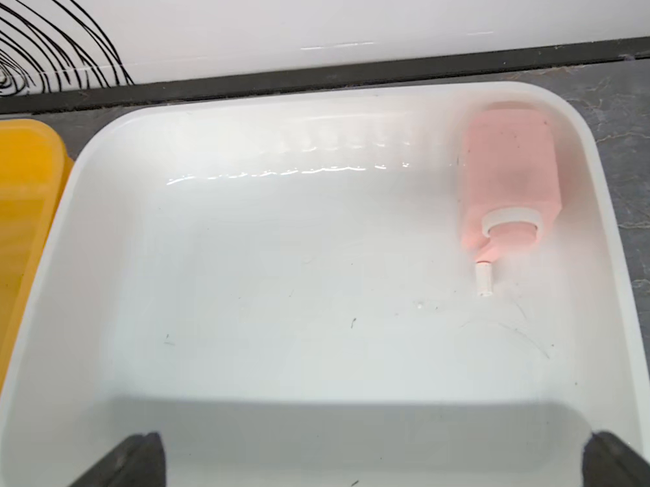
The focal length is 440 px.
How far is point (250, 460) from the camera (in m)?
0.286
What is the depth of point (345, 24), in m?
0.393
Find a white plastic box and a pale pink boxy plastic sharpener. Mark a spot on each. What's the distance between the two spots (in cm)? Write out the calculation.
White plastic box: at (256, 312), depth: about 32.1 cm
Pale pink boxy plastic sharpener: at (511, 190), depth: about 25.1 cm
Offset in the image plane: about 18.4 cm
Depth offset = 32.1 - 25.1 = 7.0 cm
Distance = sqrt(offset in the image plane^2 + depth offset^2) = sqrt(18.4^2 + 7.0^2) = 19.7 cm
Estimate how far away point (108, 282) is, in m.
0.323
